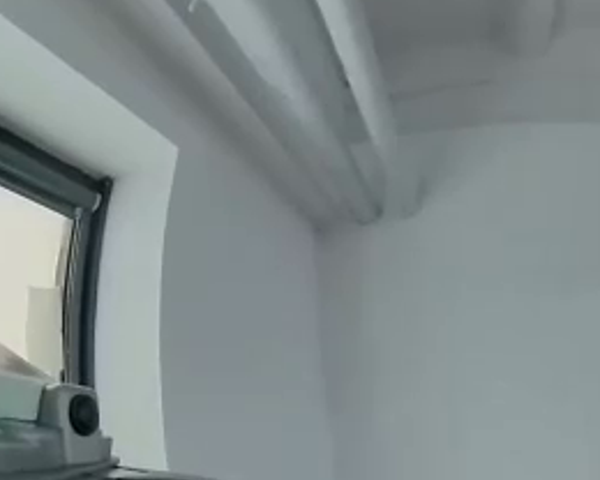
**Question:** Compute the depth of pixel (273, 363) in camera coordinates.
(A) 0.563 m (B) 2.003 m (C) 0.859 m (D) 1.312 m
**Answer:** D

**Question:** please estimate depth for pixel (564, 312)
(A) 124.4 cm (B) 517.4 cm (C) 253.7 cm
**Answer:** A

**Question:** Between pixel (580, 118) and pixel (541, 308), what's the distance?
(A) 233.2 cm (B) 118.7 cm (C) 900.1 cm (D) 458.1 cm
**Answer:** B

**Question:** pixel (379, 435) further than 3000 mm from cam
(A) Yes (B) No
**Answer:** B

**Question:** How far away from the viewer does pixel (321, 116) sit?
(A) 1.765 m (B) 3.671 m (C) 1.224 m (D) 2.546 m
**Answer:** C

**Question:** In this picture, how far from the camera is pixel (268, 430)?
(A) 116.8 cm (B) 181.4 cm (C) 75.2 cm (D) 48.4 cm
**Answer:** A

